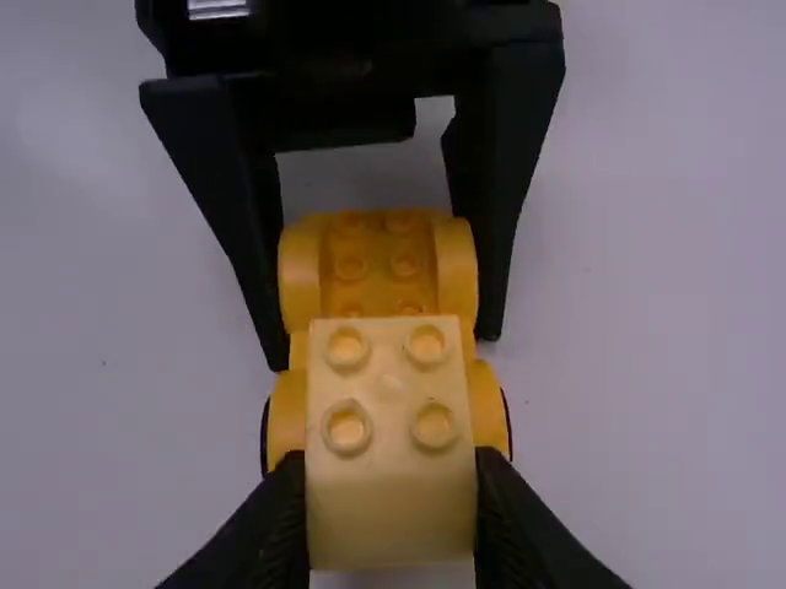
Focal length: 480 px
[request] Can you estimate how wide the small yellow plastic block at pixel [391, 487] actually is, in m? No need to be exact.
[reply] Approximately 0.03 m.
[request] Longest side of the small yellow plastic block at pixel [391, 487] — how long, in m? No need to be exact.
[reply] 0.05 m, roughly.
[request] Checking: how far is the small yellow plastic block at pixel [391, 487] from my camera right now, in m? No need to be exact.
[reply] It's roughly 0.09 m from the lens.
